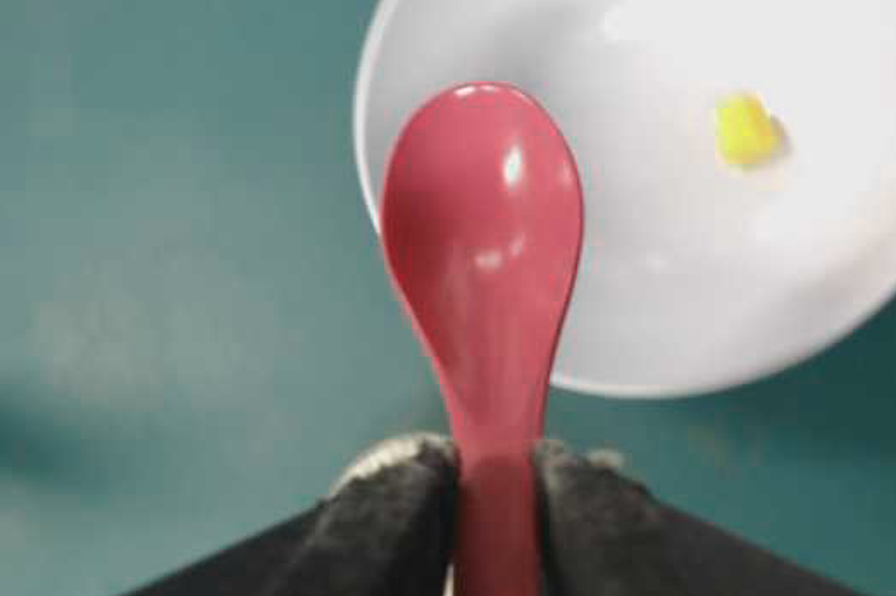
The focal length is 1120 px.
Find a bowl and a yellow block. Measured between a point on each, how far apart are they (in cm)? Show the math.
Bowl: at (867, 257), depth ~ 27.4 cm
Yellow block: at (745, 130), depth ~ 30.3 cm
Gap across the image ~ 4.6 cm
Depth gap = 30.3 - 27.4 = 2.9 cm
Total distance = sqrt(gap across the image**2 + depth gap**2) = sqrt(4.6**2 + 2.9**2) = 5.4 cm
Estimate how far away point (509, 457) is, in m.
0.16
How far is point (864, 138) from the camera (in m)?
0.29
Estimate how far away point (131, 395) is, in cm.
37.2
